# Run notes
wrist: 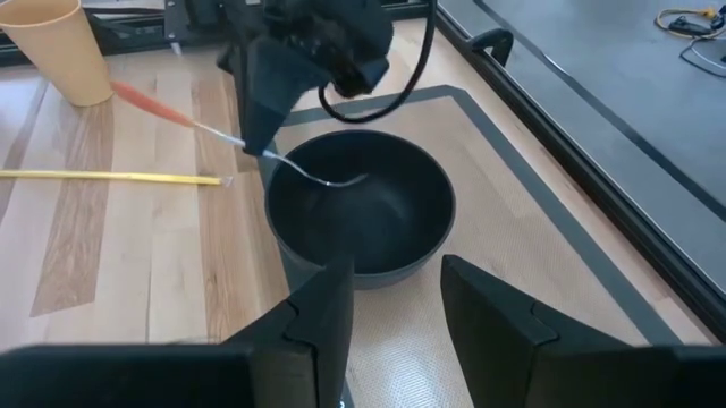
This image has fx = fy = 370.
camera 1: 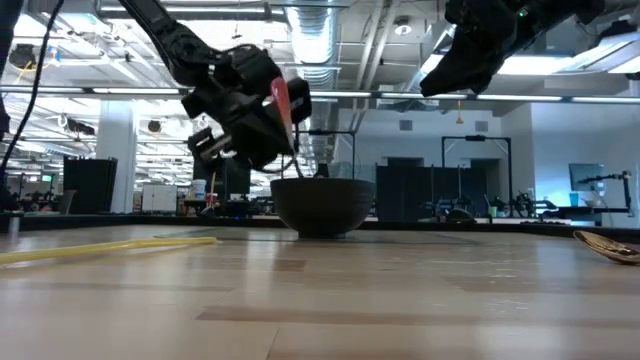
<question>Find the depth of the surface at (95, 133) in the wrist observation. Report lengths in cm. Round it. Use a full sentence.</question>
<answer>The depth of the surface at (95, 133) in the wrist observation is 43 cm.</answer>
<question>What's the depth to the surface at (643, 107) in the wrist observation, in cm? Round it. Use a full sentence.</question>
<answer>The surface at (643, 107) in the wrist observation is at a depth of 211 cm.</answer>
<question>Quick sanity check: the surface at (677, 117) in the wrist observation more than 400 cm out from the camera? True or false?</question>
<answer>false</answer>
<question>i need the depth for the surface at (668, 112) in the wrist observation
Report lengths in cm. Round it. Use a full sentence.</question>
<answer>Relative to the camera, the surface at (668, 112) in the wrist observation sits at a depth of 209 cm.</answer>
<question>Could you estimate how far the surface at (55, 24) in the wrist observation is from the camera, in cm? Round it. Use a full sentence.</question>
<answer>The photo places the surface at (55, 24) in the wrist observation at a depth of 38 cm.</answer>
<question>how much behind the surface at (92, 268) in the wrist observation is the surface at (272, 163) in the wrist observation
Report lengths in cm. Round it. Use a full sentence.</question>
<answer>Relative to the surface at (92, 268) in the wrist observation, the surface at (272, 163) in the wrist observation is further back by 9 cm.</answer>
